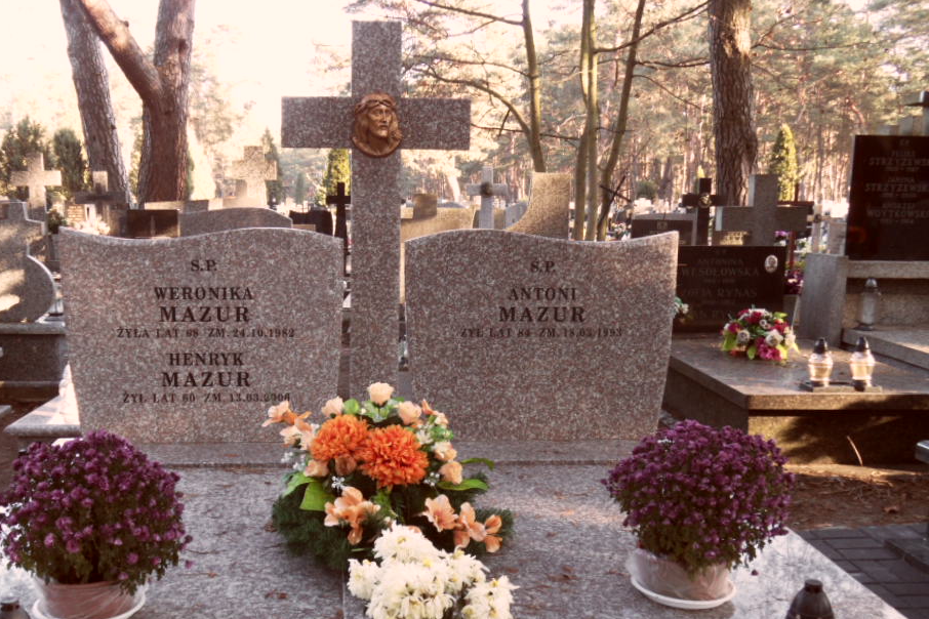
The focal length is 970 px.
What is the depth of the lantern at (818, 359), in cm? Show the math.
Edges: (820, 337), (820, 388)
Actual size ≈ 24.7 cm
Apparent size = 388 - 337 = 51 px
Depth = focal length · actual size / apparent size = 970 · 24.7 / 51 = 469.8 cm
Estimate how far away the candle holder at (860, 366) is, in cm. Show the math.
Edges: (862, 336), (862, 391)
Actual size ≈ 26.9 cm
Apparent size = 391 - 336 = 55 px
Depth = focal length · actual size / apparent size = 970 · 26.9 / 55 = 474.4 cm
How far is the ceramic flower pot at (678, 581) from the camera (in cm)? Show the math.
Edges: (625, 569), (735, 591)
Actual size ≈ 23.4 cm
Apparent size = √((735 - 625)² + (591 - 569)²) = 112 px
Depth = focal length · actual size / apparent size = 970 · 23.4 / 112 = 202.7 cm
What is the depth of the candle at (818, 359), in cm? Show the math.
Edges: (820, 337), (820, 387)
Actual size ≈ 24.4 cm
Apparent size = 387 - 337 = 50 px
Depth = focal length · actual size / apparent size = 970 · 24.4 / 50 = 473.4 cm
